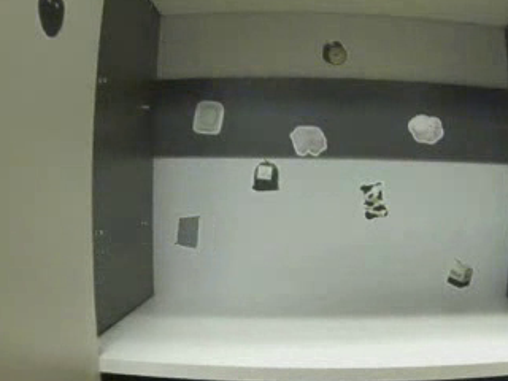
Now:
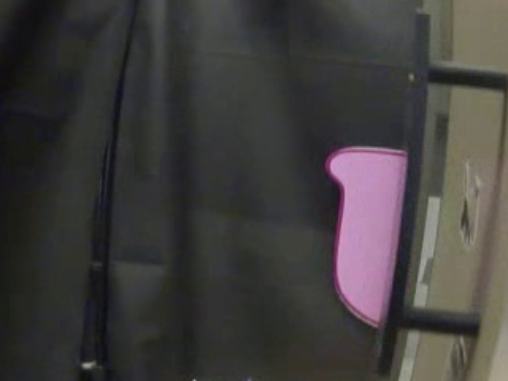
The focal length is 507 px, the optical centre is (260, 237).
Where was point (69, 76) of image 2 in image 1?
out of view
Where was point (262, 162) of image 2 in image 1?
hidden
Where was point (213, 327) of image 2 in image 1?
out of view
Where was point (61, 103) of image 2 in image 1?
out of view
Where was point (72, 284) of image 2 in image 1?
out of view
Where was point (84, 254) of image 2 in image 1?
out of view
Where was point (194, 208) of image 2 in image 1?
out of view
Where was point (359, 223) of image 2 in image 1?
hidden
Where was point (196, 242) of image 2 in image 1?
out of view
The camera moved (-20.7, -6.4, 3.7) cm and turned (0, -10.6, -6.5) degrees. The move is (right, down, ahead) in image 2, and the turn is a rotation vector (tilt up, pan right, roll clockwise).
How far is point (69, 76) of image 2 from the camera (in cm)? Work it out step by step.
Match in image 1: out of view, so can't triangulate
Depth by eye ≈ 56.7 cm
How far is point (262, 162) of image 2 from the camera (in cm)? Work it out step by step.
Match in image 1: hidden, so can't triangulate
Depth by eye ≈ 67.9 cm
